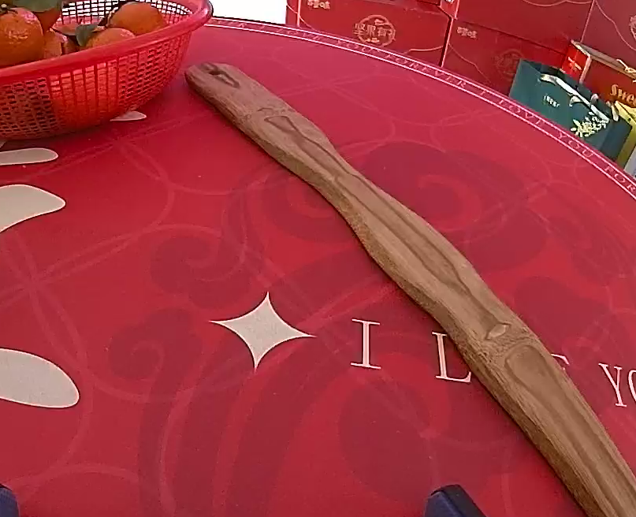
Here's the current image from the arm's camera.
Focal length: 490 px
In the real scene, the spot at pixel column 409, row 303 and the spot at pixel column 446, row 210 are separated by 64 millimetres, point to point.
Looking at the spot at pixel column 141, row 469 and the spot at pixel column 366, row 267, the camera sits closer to the spot at pixel column 141, row 469.
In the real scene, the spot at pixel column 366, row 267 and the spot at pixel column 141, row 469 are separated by 103 millimetres, point to point.
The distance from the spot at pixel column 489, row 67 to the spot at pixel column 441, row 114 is 1139 millimetres.
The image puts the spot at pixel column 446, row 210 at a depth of 210 millimetres.
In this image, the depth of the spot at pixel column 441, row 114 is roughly 289 millimetres.
